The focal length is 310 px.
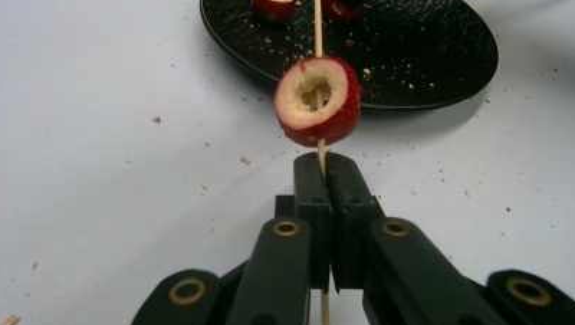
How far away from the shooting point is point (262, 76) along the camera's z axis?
0.166 meters

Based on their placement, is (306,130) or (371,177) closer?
(306,130)

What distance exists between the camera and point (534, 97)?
22.1cm

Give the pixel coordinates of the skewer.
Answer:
(316,32)

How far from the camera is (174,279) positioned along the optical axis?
0.060 meters

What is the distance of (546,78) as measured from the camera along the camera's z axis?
0.237m

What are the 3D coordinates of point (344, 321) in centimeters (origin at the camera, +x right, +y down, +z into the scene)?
(2.1, 6.0, 11.7)

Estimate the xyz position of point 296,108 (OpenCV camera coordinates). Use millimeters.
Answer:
(3, -16, 93)

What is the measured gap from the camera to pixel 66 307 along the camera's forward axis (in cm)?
11.1

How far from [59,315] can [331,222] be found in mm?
103

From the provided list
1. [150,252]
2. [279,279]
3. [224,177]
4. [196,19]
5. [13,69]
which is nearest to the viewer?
[279,279]

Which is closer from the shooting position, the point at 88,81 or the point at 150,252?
the point at 150,252

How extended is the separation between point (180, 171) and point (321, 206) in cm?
9.5

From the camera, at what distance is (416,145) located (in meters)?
0.178

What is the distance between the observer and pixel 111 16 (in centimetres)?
22.2

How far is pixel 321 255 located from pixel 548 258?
0.434 feet

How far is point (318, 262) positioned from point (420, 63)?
181 millimetres

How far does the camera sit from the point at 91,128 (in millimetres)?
160
